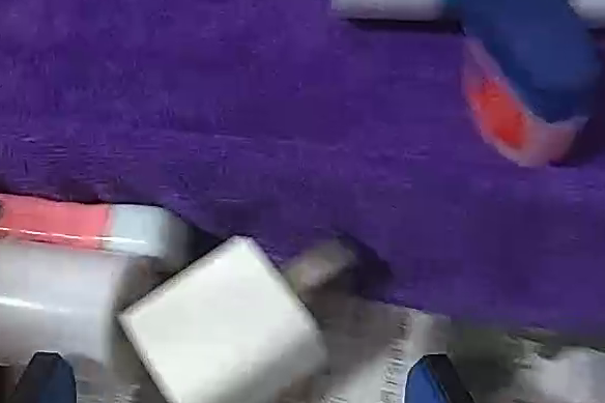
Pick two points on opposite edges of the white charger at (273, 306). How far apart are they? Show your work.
Real size ≈ 4.4 cm
Opposite edges: (156, 383), (353, 254)
Size in pixels = √((353 − 156)² + (383 − 254)²) = 235 px
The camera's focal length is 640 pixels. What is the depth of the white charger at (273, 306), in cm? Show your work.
Distance from the camera = focal length × real size / size in pixels = 640 × 4.4 / 235 = 12.0 cm
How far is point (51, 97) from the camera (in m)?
0.178
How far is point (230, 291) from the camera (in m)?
0.115
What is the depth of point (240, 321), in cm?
11.2
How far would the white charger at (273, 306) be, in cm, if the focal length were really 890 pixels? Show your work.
Distance from the camera = focal length × real size / size in pixels = 890 × 4.4 / 235 = 16.7 cm
